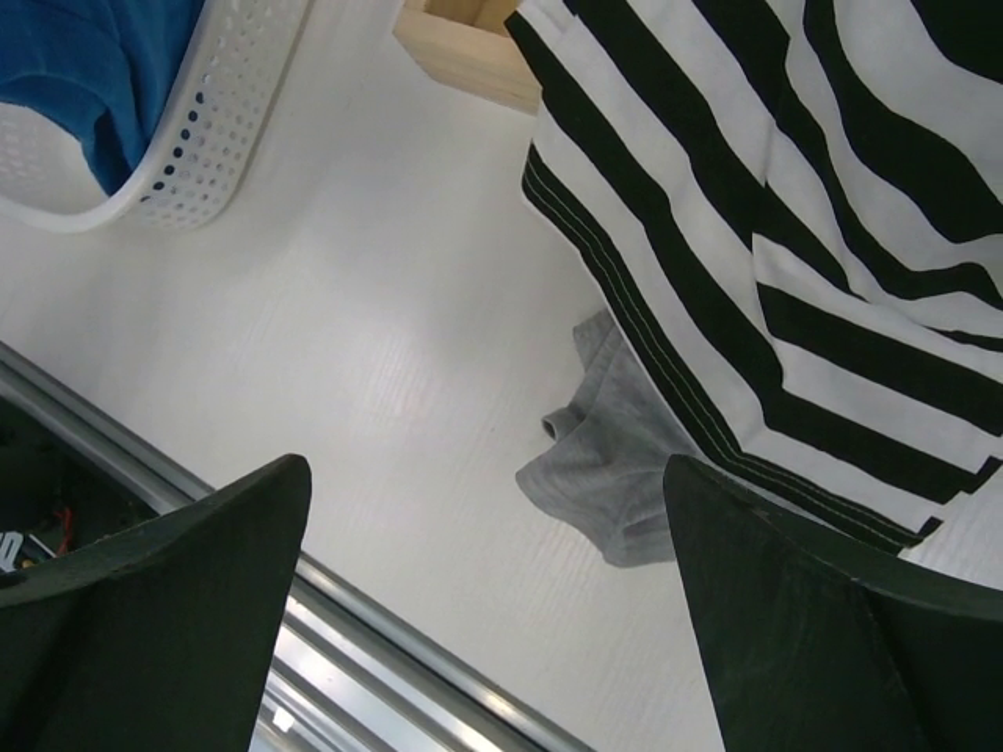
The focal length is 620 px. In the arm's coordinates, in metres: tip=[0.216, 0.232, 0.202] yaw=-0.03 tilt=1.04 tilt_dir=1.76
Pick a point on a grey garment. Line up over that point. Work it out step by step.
Grey garment: pixel (627, 502)
Going straight down, the gripper lands at: (607, 463)
Offset right in the picture ≈ 0.009 m
Offset up in the picture ≈ -0.019 m
Picture right, in the arm's axes = (cos(yaw), sin(yaw)) = (cos(-0.03), sin(-0.03)) = (1.000, -0.030)
Picture up, in the arm's axes = (-sin(yaw), cos(yaw)) = (0.030, 1.000)
Move = offset right × picture right + offset up × picture up = 0.009 × (1.000, -0.030) + (-0.019) × (0.030, 1.000) = (0.008, -0.019) m
New position = tip + move = (0.216, 0.232) + (0.008, -0.019) = (0.224, 0.213) m
Length of the move = √(0.008² + (-0.019)²) = 0.021 m
Already lined up (within 0.02 m)? 0.021 ≥ 0.02, so no
